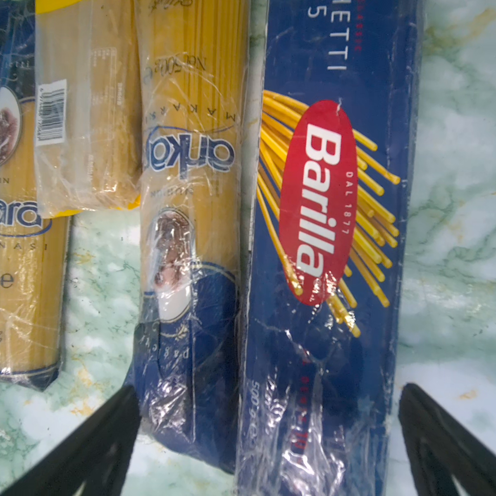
To face the blue-and-yellow bag at [7, 215] head-on, the hand should translate 18.0 cm to the left and 1.6 cm up.
Comparing the dark blue Barilla box at [330, 215] with the plain yellow barcoded bag at [85, 108], the fingertips are nearer to the dark blue Barilla box.
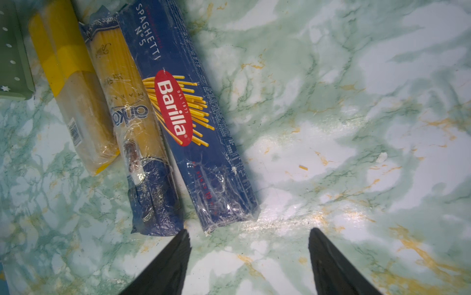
To face the yellow barcoded bag at [73, 102] head-on, the hand should translate 24.8 cm to the left and 3.1 cm up.
Comparing the blue-and-yellow bag at [135, 128] with the dark blue Barilla box at [188, 128], the fingertips are nearer to the dark blue Barilla box.
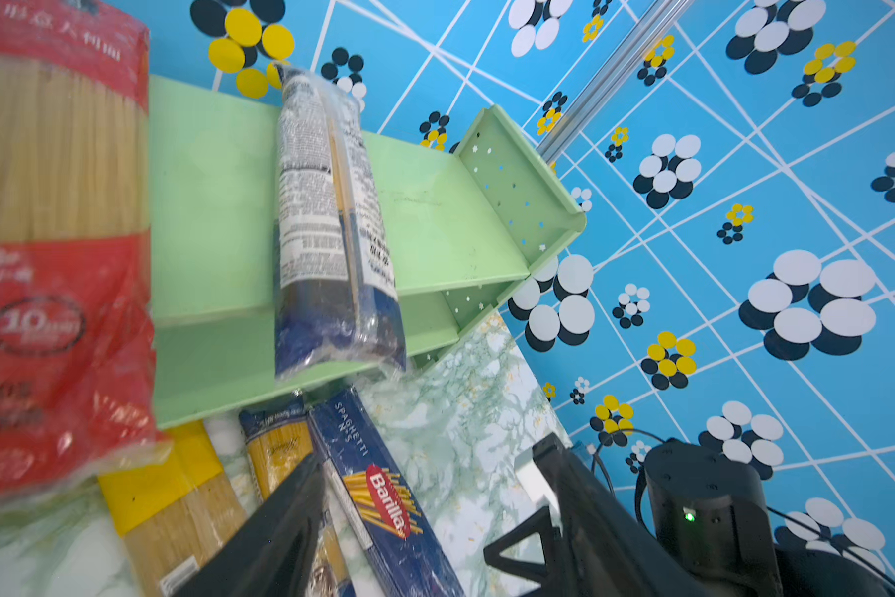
To face the blue-and-white printed bag at [333, 233] head-on, the hand should translate 6.4 cm to the left and 1.7 cm up.
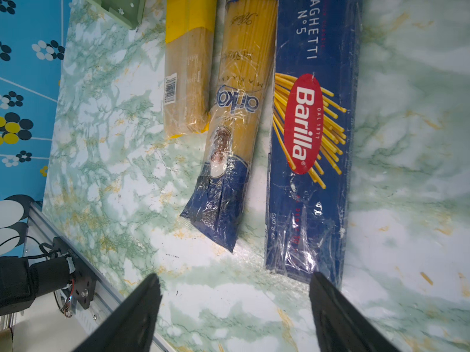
To face the yellow barcoded bag at [186, 76] head-on, the hand should translate 5.7 cm to the left and 7.6 cm up.
